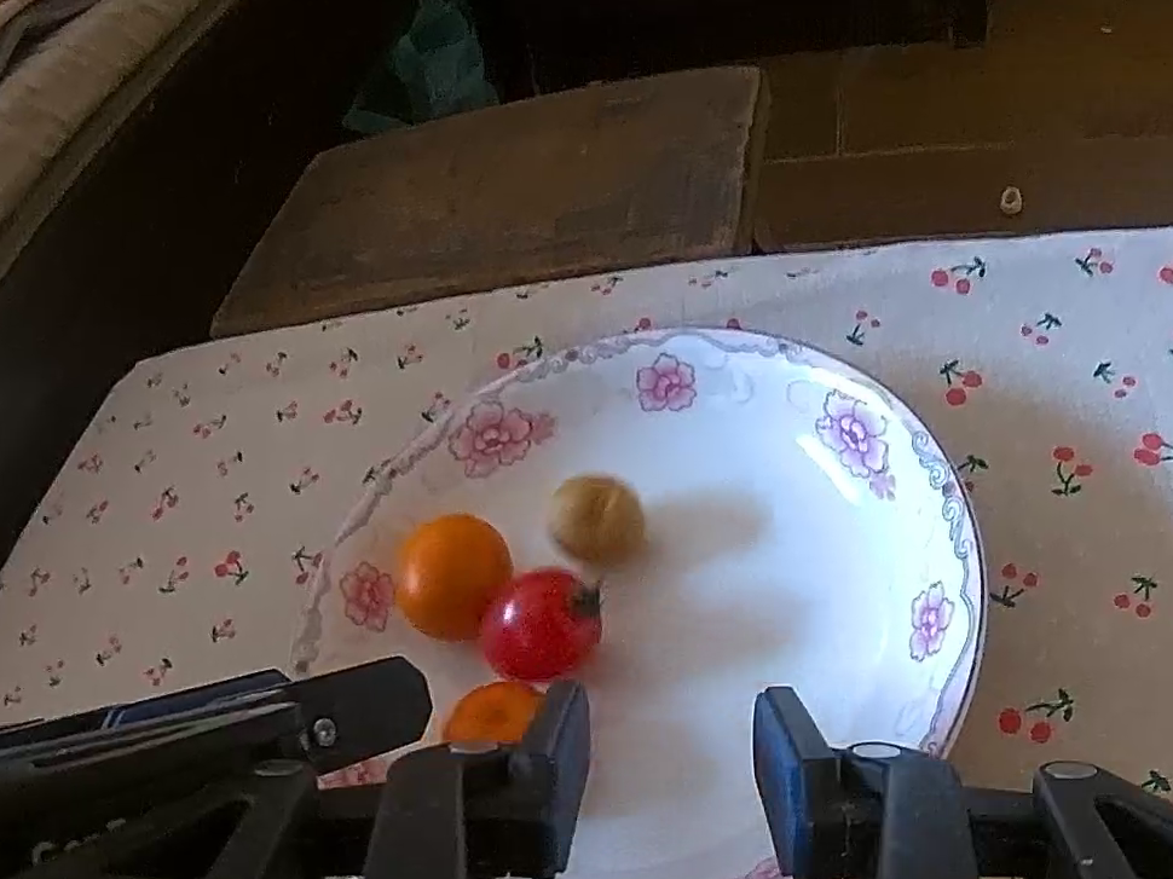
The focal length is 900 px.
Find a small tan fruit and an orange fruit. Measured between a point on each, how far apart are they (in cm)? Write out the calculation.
Small tan fruit: at (595, 516), depth: about 25.0 cm
Orange fruit: at (454, 573), depth: about 23.8 cm
Gap in the image plane: about 4.0 cm
Depth gap = 25.0 - 23.8 = 1.2 cm
Straight-line distance = sqrt(gap in the image plane^2 + depth gap^2) = sqrt(4.0^2 + 1.2^2) = 4.2 cm
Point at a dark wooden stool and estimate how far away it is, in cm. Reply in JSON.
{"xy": [526, 190], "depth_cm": 39.9}
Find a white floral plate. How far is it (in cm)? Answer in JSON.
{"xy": [780, 408], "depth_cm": 25.7}
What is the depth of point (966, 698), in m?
0.176
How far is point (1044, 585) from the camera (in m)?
0.222
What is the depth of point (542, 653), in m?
0.218
